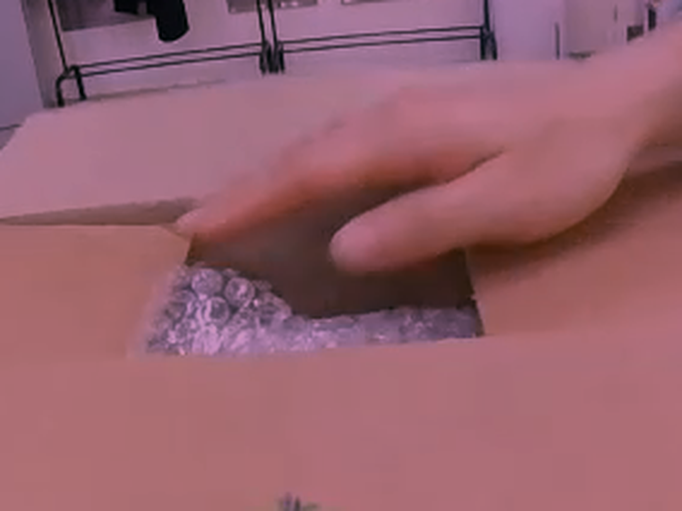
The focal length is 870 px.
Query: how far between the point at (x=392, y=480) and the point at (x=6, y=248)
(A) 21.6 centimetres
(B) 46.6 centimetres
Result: A
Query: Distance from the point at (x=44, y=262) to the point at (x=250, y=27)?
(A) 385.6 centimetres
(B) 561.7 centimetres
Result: A
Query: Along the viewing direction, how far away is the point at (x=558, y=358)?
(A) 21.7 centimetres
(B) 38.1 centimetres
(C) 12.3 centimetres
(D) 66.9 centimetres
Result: A
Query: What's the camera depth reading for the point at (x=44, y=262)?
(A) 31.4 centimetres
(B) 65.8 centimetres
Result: A
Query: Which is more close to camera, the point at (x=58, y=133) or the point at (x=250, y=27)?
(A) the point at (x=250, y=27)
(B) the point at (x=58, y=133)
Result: B
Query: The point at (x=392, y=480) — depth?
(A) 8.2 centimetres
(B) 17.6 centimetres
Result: B
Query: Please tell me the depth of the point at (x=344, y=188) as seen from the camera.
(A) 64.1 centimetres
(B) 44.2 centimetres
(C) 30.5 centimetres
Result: C
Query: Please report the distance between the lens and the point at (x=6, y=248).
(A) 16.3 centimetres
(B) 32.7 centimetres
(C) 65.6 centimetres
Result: B
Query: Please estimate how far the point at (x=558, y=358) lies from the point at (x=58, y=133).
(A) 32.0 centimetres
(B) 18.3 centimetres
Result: A
